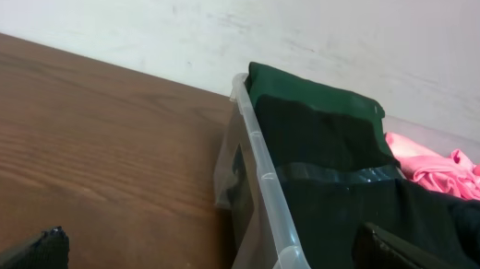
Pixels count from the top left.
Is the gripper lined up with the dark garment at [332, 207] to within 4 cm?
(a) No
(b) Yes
(a)

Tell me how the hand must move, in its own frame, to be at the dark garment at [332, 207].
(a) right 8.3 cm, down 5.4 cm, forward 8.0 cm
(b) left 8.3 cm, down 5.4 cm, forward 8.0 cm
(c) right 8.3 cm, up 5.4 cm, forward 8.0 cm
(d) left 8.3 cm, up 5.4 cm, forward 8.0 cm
(a)

